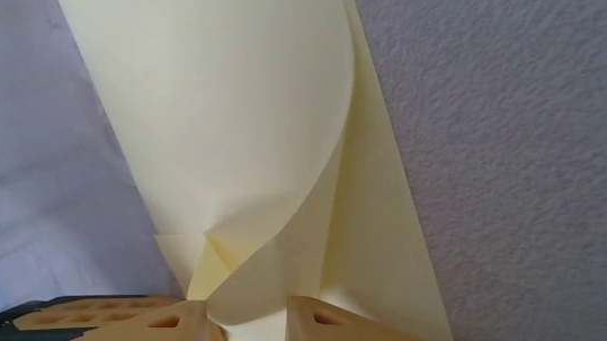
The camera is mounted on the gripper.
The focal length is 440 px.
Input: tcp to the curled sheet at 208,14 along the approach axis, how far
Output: Estimated 30mm.
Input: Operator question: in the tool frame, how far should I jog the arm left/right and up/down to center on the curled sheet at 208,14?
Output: Move the gripper 9mm to the left and 57mm up.
